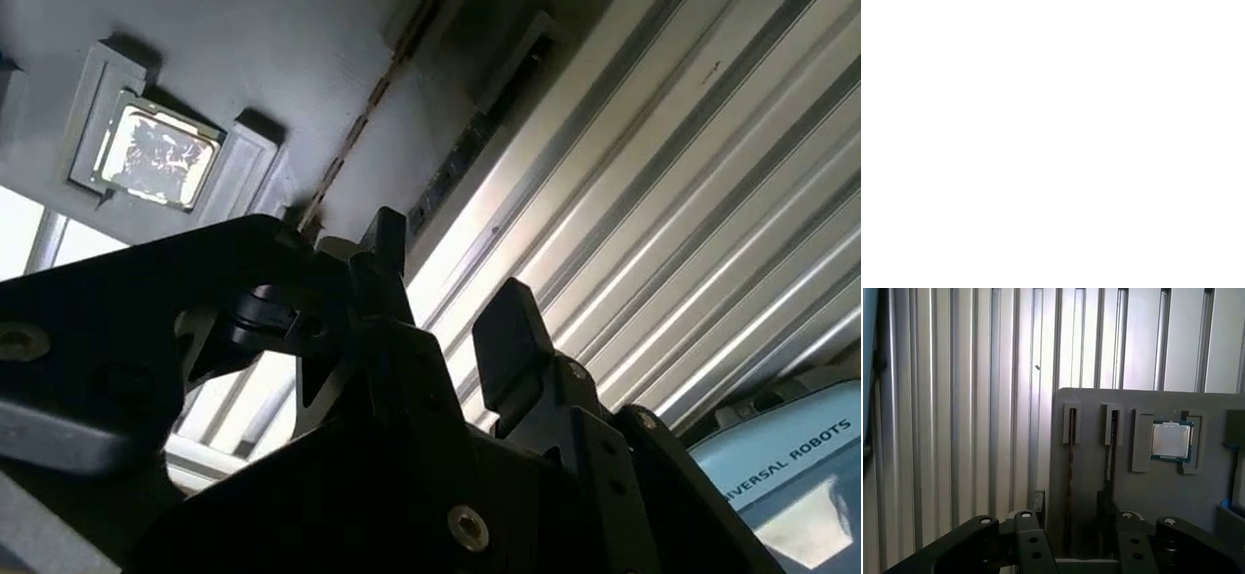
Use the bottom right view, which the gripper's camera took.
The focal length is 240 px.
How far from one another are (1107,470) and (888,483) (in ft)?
0.74

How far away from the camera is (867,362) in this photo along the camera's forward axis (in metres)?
0.20

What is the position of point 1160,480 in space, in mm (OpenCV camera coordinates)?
(102, 45, 225)

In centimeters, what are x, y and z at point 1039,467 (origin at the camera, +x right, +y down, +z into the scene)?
(-1.5, 3.4, 23.6)

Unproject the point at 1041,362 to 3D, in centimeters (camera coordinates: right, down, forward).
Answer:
(-1.3, -6.9, 22.6)

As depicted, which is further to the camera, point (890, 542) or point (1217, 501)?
point (890, 542)

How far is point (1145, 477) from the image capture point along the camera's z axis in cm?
22.5

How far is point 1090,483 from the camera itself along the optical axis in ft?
0.74

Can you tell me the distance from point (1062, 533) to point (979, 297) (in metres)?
0.24

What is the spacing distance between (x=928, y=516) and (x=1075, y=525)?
0.15m

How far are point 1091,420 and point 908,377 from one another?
18.4 cm

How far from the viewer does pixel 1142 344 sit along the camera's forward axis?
0.22m

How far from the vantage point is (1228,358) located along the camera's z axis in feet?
0.72

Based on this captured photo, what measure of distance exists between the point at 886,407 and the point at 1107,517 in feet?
0.78

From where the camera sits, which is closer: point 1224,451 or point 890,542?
point 1224,451

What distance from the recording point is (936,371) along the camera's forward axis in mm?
230

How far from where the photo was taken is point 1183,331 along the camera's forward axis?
0.716ft

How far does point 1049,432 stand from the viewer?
9.15 inches

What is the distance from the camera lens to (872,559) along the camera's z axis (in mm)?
253

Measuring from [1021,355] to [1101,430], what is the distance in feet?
0.34

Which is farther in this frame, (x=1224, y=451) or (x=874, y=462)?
(x=874, y=462)
